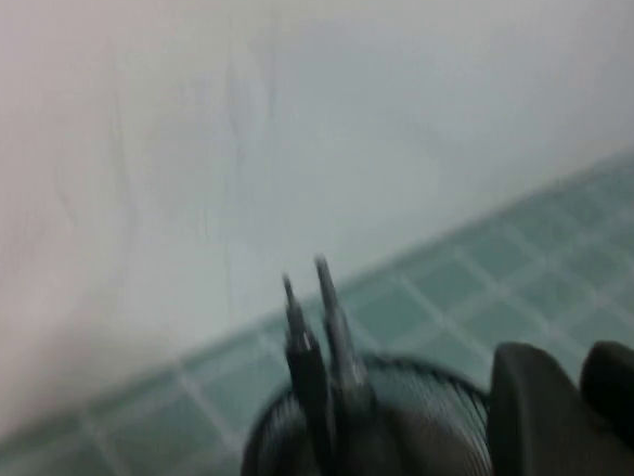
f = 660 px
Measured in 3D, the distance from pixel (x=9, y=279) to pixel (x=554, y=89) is 32.7 cm.
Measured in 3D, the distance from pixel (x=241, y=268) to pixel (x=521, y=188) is 23.3 cm.
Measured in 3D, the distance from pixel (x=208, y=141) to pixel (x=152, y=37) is 5.2 cm.
